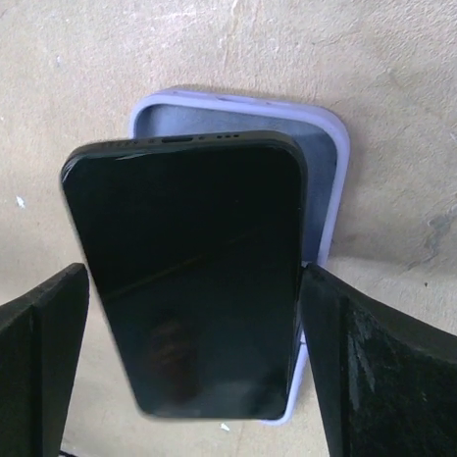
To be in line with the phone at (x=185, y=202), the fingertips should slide 2 millimeters left.
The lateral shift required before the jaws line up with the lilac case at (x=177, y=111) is 6 millimeters left.
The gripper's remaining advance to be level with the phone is 5 millimeters.
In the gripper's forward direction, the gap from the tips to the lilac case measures 45 millimeters.
